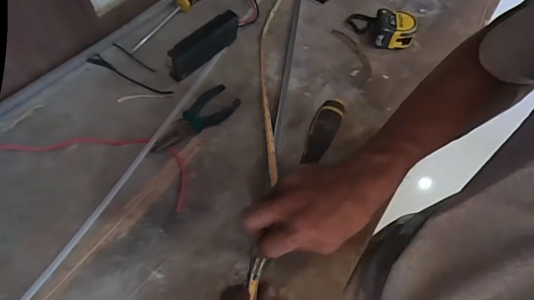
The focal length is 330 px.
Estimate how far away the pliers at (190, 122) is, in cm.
49.2
